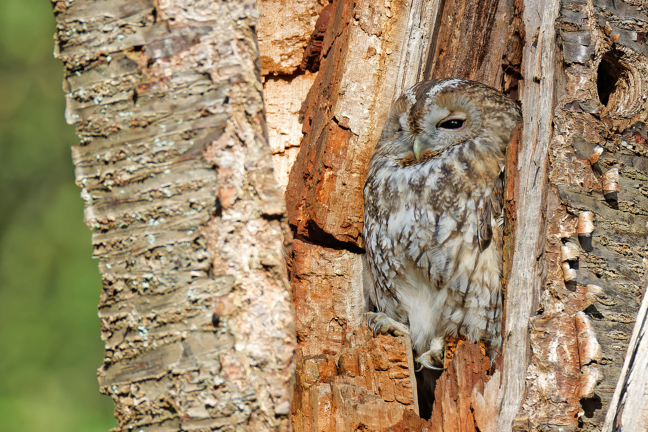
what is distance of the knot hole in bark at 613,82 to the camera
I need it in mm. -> 697 mm
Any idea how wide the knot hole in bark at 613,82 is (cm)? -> 3.6 cm
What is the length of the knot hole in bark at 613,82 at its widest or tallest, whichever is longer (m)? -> 0.066 m
